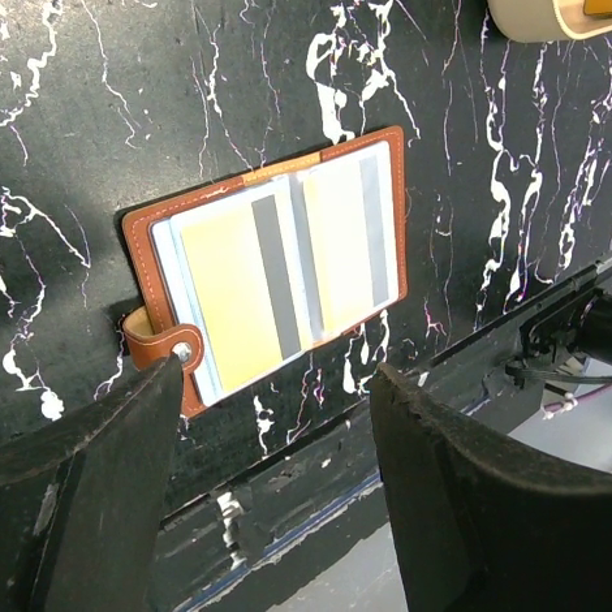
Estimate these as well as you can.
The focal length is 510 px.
* **approach-axis distance from the gripper tips to the card holder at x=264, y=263:** 3.4 inches.
